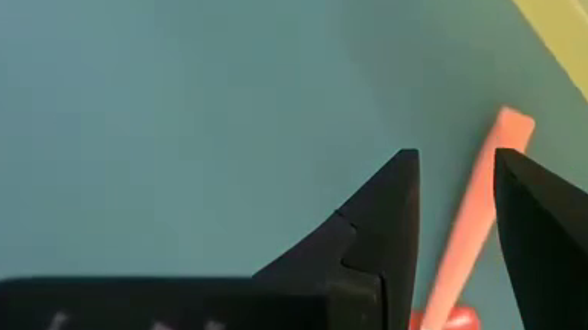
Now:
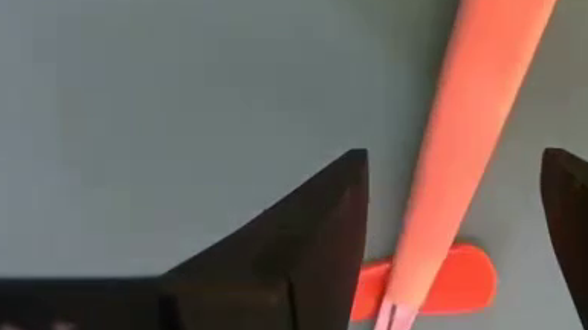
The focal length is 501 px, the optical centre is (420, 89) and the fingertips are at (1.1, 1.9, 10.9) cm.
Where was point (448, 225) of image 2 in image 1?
[455, 286]
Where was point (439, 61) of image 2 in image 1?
[458, 203]
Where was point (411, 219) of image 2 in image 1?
[436, 286]
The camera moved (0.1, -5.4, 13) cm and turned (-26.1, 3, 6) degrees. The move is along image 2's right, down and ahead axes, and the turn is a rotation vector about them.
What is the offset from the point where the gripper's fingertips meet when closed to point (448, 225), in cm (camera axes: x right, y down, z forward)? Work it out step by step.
Match in image 1: (455, 286)
Lens distortion: small
Corrected for the turn = (455, 286) rotated by (26.1, -3, -6) degrees = (434, 46)
Shift in y = 46 - 225 = -179 px
Pixels from centre = 46 - 89 = -43 px
Depth = (focal length * move down - pixels from centre * move ahead) / shift = (501 * (-5.4) - (-43) * 13) / (-179) = (-2705.4 - (-559)) / (-179) = -2146.4 / (-179) = 12.0 cm
Right of the camera = (x - centre x) * depth / focal length = (448 - 420) * 12.0 / 501 = 0.7 cm
Down from the camera = (y - centre y) * depth / focal length = (225 - 89) * 12.0 / 501 = 3.3 cm
Offset = (right, down, depth) - fingertips = (0.7, 3.3, 12.0) - (1.1, 1.9, 10.9) = (-0.4, 1.4, 1.1) cm
Between the fingers? maybe
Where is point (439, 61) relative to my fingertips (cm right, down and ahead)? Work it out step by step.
Match in image 1: (458, 203)
Lens distortion: small
Corrected for the turn = (458, 203) rotated by (26.1, -3, -6) degrees = (431, -32)
Shift in y = -32 - 61 = -93 px
Pixels from centre = -32 - 89 = -121 px
Depth = (focal length * move down - pixels from centre * move ahead) / shift = (501 * (-5.4) - (-121) * 13) / (-93) = (-2705.4 - (-1573)) / (-93) = -1132.4 / (-93) = 12.2 cm
Right of the camera = (x - centre x) * depth / focal length = (439 - 420) * 12.2 / 501 = 0.5 cm
Down from the camera = (y - centre y) * depth / focal length = (61 - 89) * 12.2 / 501 = -0.7 cm
Offset = (right, down, depth) - fingertips = (0.5, -0.7, 12.2) - (1.1, 1.9, 10.9) = (-0.6, -2.6, 1.3) cm
Between the fingers? no
